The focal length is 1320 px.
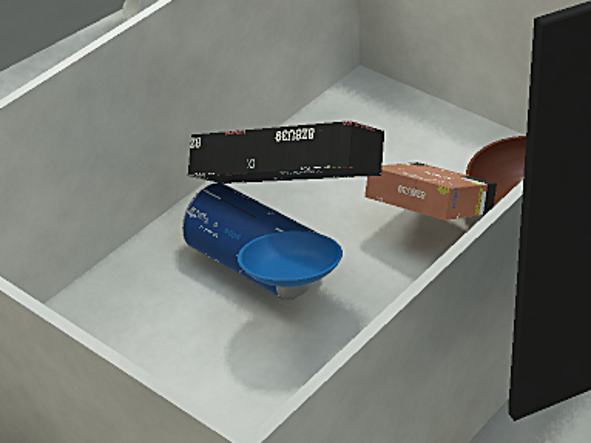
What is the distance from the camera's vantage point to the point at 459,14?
1.311 metres

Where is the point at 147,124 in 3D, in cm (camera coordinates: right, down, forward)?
(-13.6, -8.9, 121.2)

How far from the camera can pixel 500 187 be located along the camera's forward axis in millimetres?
1278

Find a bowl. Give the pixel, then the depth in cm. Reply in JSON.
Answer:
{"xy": [290, 258], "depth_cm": 113.3}

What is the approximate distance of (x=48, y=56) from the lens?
1.512m

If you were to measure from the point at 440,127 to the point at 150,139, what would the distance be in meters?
0.315

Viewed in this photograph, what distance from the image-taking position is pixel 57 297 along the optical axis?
3.962 ft

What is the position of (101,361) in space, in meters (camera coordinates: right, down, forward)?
(-0.125, 0.090, 0.857)

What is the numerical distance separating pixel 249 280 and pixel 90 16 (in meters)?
1.710

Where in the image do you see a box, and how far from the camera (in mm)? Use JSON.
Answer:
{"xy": [287, 153], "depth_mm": 1110}

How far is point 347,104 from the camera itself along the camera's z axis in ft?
4.595

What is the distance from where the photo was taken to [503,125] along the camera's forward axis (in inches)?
53.39

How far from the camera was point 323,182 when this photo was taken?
4.285 ft

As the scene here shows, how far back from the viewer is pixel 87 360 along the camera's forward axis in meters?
0.871
